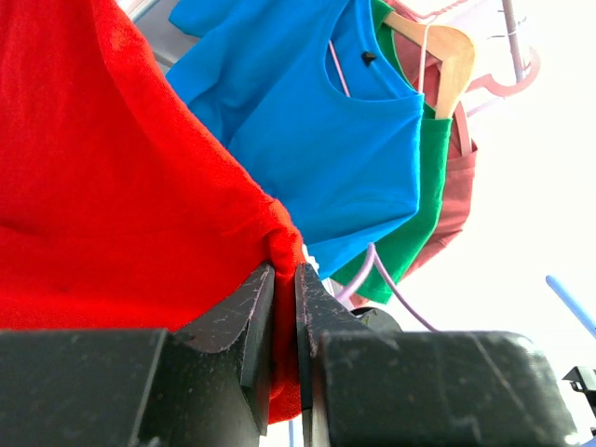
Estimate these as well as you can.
Input: Estimate how far from the lens the spot at pixel 408,231 is.
[A] 80 centimeters
[B] 122 centimeters
[C] 52 centimeters
Output: C
Input: Estimate how far from the lens the spot at pixel 387,170 is.
[A] 60 centimeters
[B] 30 centimeters
[C] 43 centimeters
[D] 21 centimeters
Output: C
Input: Estimate how far from the lens the spot at pixel 324,323 is.
[A] 4 centimeters
[B] 1 centimeter
[C] 2 centimeters
[D] 8 centimeters
Output: D
